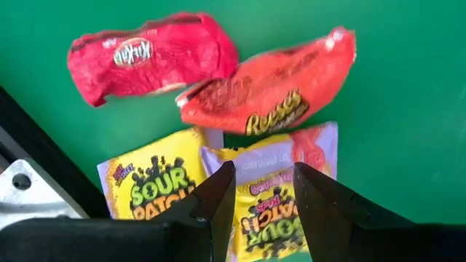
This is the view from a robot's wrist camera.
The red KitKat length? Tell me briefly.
That's around 7.9 cm.
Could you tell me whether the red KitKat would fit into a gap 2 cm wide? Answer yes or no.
no
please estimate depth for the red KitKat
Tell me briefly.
I'd say 10.7 cm.
